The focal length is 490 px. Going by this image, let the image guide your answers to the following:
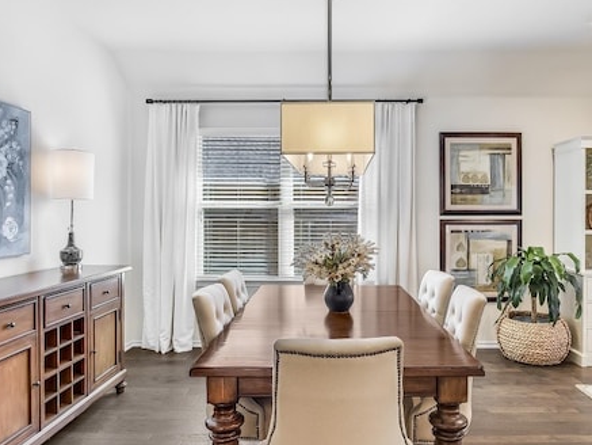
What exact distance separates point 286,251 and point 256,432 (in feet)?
9.20

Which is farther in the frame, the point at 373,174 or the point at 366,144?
the point at 373,174

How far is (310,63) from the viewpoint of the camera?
15.2ft

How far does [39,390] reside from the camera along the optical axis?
9.29 feet

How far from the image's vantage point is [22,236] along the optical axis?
134 inches

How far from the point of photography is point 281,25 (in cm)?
391

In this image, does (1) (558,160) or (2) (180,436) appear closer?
(2) (180,436)

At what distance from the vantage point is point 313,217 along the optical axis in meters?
5.03

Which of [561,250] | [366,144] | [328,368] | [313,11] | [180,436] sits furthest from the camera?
[561,250]

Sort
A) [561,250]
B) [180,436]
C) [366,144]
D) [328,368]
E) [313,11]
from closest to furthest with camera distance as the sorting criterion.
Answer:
[328,368] → [366,144] → [180,436] → [313,11] → [561,250]

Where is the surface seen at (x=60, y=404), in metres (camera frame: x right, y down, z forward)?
(-1.41, 1.09, 3.12)

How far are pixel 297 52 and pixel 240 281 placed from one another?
7.57ft

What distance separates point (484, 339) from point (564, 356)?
77 centimetres

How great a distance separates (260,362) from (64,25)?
330 centimetres

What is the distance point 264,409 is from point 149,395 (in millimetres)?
1787

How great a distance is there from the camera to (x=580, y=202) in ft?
14.0

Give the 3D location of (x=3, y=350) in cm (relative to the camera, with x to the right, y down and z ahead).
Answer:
(-141, 62, 252)

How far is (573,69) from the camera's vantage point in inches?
176

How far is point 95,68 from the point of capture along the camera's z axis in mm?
4390

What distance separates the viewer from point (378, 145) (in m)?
4.73

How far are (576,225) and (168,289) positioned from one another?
387cm

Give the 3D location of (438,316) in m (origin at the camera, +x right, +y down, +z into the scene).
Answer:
(0.87, 0.58, 2.99)

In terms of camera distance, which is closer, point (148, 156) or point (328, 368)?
point (328, 368)
